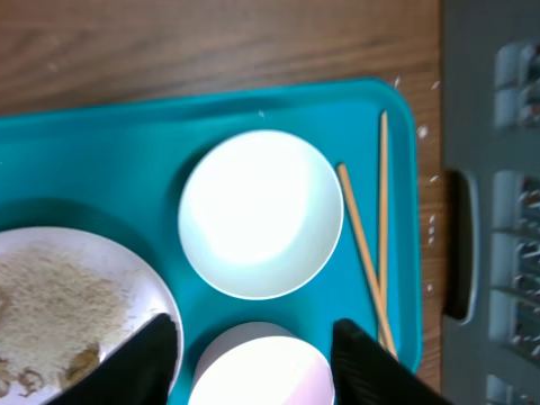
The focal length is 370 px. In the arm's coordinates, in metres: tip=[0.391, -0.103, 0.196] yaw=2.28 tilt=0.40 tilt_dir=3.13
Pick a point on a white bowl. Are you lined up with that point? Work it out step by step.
White bowl: at (260, 206)
Spot straight below the gripper: (190, 218)
Offset right in the image ~ 0.060 m
Offset up in the image ~ 0.000 m
Image right, in the arm's axes = (cos(yaw), sin(yaw)) = (cos(2.28), sin(2.28)) = (-0.651, 0.759)
Image up, in the arm's axes = (-sin(yaw), cos(yaw)) = (-0.759, -0.651)
Move = offset right * image right + offset up * image up = 0.060 * (-0.651, 0.759) + 0.000 * (-0.759, -0.651) = (-0.039, 0.046) m
New position = tip + move = (0.391, -0.103) + (-0.039, 0.046) = (0.352, -0.057) m
Length of the move = sqrt((-0.039)**2 + 0.046**2) = 0.060 m
Lined up (within 0.02 m)? 0.060 >= 0.02, so no
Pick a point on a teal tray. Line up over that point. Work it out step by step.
Teal tray: at (86, 168)
Spot straight below the gripper: (190, 218)
Offset right in the image ~ -0.069 m
Offset up in the image ~ 0.032 m
Image right, in the arm's axes = (cos(yaw), sin(yaw)) = (cos(2.28), sin(2.28)) = (-0.651, 0.759)
Image up, in the arm's axes = (-sin(yaw), cos(yaw)) = (-0.759, -0.651)
Move = offset right * image right + offset up * image up = -0.069 * (-0.651, 0.759) + 0.032 * (-0.759, -0.651) = (0.021, -0.073) m
New position = tip + move = (0.391, -0.103) + (0.021, -0.073) = (0.412, -0.176) m
Length of the move = sqrt(0.021**2 + (-0.073)**2) = 0.076 m
Lined up to begin with (within 0.02 m)? 0.076 >= 0.02, so no
